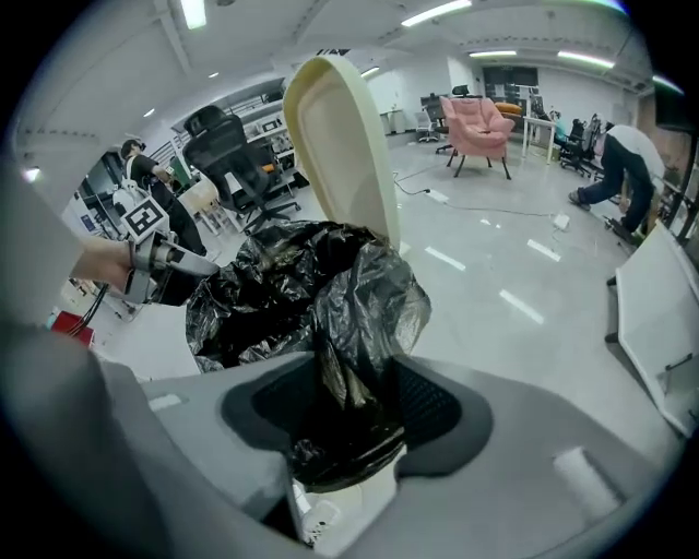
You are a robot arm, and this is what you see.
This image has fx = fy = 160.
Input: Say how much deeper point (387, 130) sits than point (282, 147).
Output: 1.63 meters
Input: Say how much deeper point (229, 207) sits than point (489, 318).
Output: 0.64 meters
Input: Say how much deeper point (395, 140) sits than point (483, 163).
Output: 2.12 meters
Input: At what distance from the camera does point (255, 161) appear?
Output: 1.01 meters
